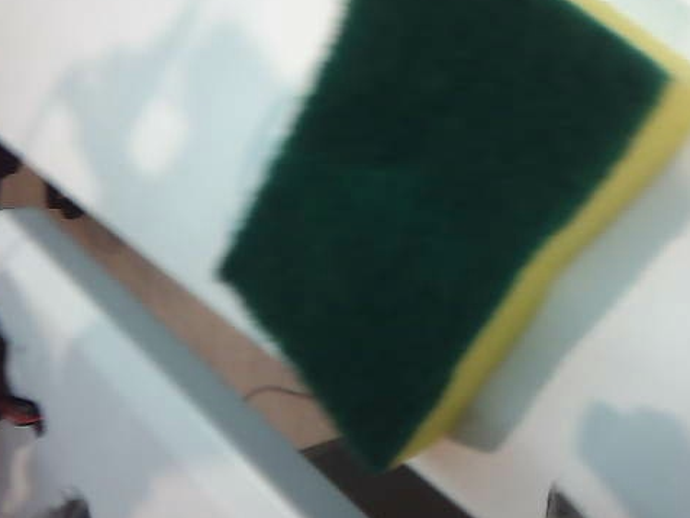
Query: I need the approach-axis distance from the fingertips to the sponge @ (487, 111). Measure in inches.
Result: About 2.1 inches along the axis.
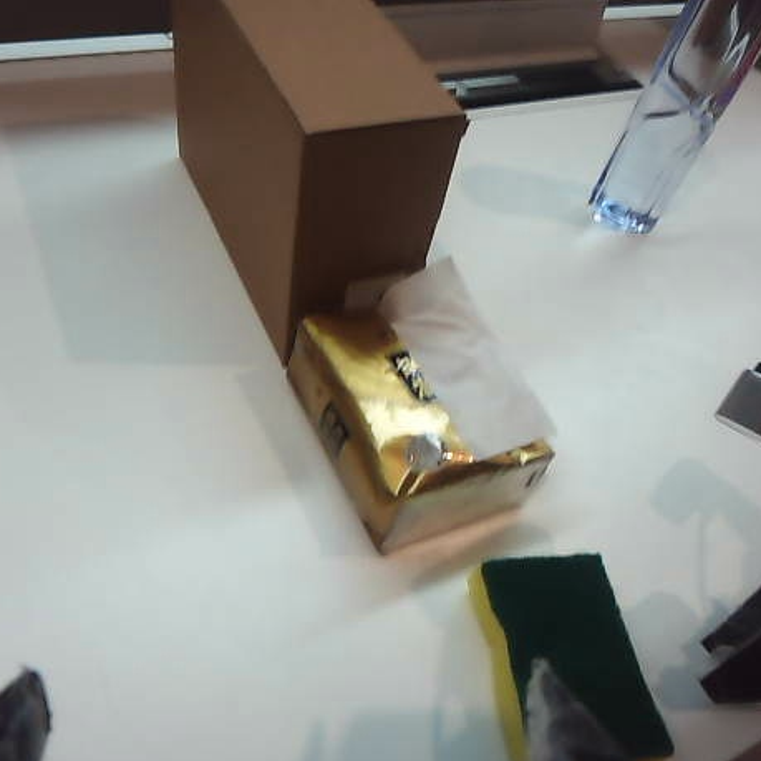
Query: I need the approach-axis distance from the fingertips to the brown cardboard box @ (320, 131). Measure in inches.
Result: About 12.1 inches along the axis.
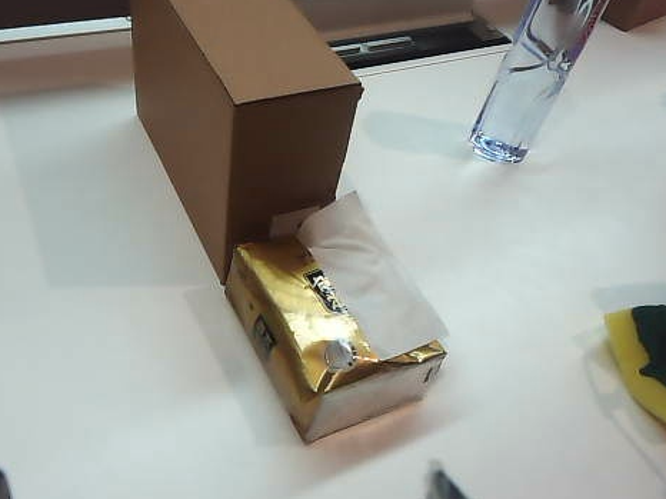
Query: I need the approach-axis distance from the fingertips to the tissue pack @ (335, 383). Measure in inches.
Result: About 9.4 inches along the axis.
